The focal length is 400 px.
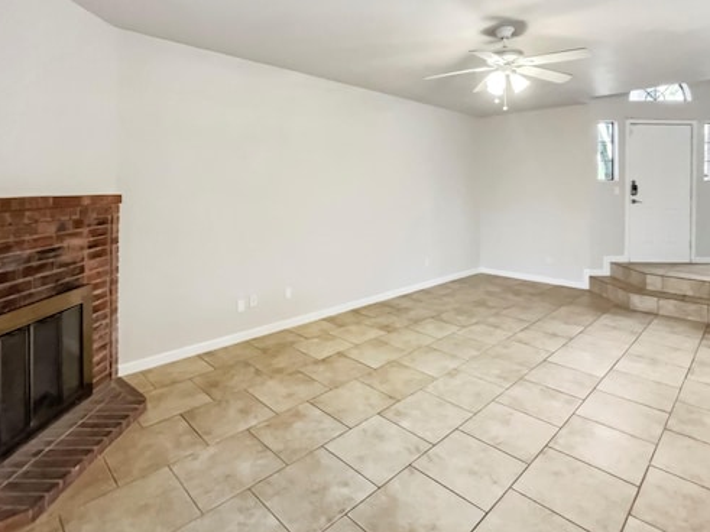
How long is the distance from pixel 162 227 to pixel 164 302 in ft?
2.08

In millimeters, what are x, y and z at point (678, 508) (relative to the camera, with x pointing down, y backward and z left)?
(1130, -1846, -1512)

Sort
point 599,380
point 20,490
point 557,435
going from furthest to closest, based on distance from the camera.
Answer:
point 599,380, point 557,435, point 20,490

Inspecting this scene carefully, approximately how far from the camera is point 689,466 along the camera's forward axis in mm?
2138

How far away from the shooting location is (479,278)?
6697 millimetres

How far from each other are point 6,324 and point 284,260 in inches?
94.8

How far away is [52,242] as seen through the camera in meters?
2.52

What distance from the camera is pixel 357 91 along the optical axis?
16.0ft

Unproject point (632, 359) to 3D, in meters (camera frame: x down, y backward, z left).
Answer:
(0.83, -3.52, -2.46)

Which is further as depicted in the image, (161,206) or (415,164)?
(415,164)

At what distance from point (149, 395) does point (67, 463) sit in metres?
0.84

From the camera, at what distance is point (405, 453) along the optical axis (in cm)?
229

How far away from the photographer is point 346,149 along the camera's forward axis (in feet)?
15.8

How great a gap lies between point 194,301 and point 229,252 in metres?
0.55

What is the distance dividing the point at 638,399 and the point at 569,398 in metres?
0.49

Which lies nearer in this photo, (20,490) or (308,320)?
(20,490)

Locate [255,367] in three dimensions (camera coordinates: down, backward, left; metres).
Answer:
(0.86, -3.42, 0.84)

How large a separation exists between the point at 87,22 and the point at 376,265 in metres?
3.72

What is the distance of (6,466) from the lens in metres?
2.10

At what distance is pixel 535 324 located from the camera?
4432 millimetres

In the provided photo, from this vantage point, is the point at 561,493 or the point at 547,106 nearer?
the point at 561,493

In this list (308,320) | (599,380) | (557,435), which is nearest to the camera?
(557,435)

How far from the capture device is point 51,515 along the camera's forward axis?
1.87m
